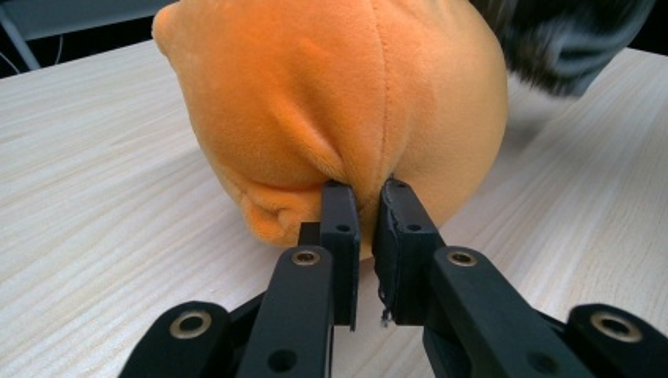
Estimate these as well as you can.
Operator: More than 40 cm between the camera and the spot at pixel (52, 188)? (yes/no)
Robot: no
Operator: Camera-to-spot at pixel (363, 274) range?
Robot: 14.6 cm
Operator: Pick the nearer of the spot at pixel (104, 90) and the spot at pixel (16, 303).
Robot: the spot at pixel (16, 303)
